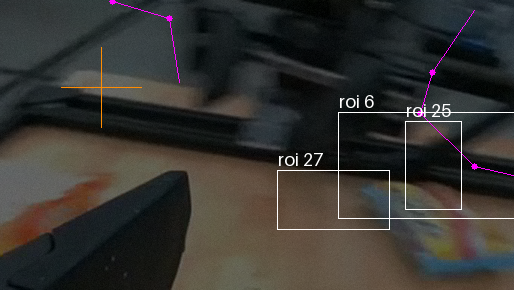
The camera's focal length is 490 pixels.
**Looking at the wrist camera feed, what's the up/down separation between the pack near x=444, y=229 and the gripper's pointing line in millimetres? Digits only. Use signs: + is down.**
230

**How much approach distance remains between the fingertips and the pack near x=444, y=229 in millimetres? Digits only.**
313

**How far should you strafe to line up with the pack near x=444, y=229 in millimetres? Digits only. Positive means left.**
-122

